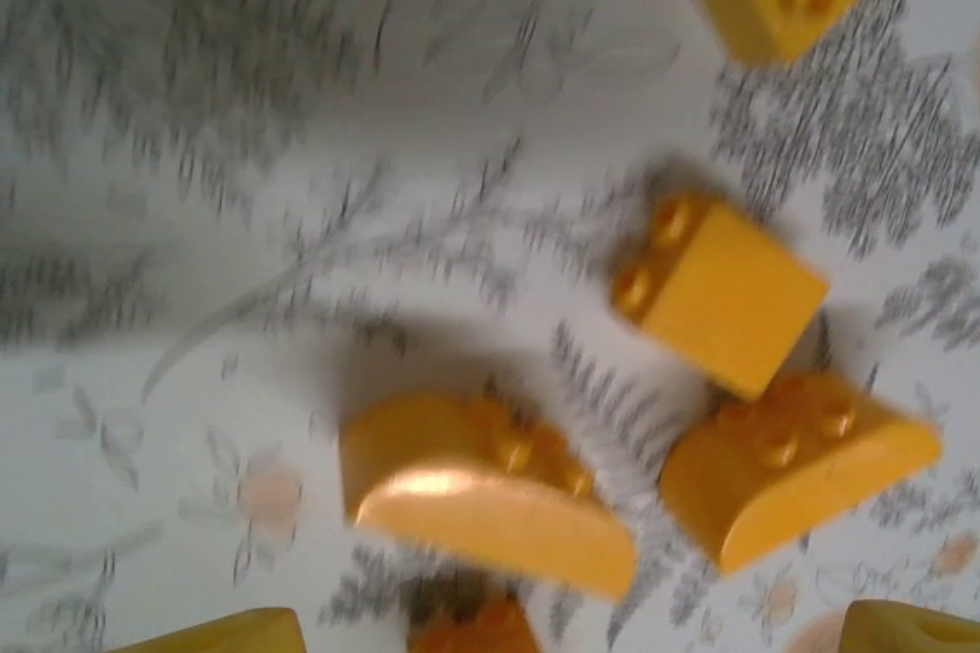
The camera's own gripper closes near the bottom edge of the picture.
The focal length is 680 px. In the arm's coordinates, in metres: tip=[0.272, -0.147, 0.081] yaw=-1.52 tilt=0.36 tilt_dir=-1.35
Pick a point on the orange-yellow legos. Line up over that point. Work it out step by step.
Orange-yellow legos: at (490, 517)
Where the gripper would land: (501, 500)
Error right in the picture: about -0.003 m
Error up in the picture: about -0.003 m
Picture right, in the arm's axes = (cos(yaw), sin(yaw)) = (cos(-1.52), sin(-1.52)) = (0.051, -0.999)
Picture up, in the arm's axes = (-sin(yaw), cos(yaw)) = (0.999, 0.051)
Move = error right * picture right + error up * picture up = -0.003 * (0.051, -0.999) + (-0.003) * (0.999, 0.051) = (-0.003, 0.003) m
New position = tip + move = (0.272, -0.147) + (-0.003, 0.003) = (0.269, -0.144) m
Length of the move = sqrt((-0.003)^2 + 0.003^2) = 0.004 m
Lined up before moving (within 0.02 m)? 0.004 < 0.02, so yes
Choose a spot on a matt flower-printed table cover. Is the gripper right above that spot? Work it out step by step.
Matt flower-printed table cover: at (208, 144)
Where the gripper would land: (501, 500)
Error right in the picture: about -0.041 m
Error up in the picture: about 0.063 m
Picture right, in the arm's axes = (cos(yaw), sin(yaw)) = (cos(-1.52), sin(-1.52)) = (0.051, -0.999)
Picture up, in the arm's axes = (-sin(yaw), cos(yaw)) = (0.999, 0.051)
Move = error right * picture right + error up * picture up = -0.041 * (0.051, -0.999) + 0.063 * (0.999, 0.051) = (0.061, 0.044) m
New position = tip + move = (0.272, -0.147) + (0.061, 0.044) = (0.333, -0.103) m
Length of the move = sqrt(0.061^2 + 0.044^2) = 0.075 m
Lined up (within 0.02 m)? 0.075 >= 0.02, so no
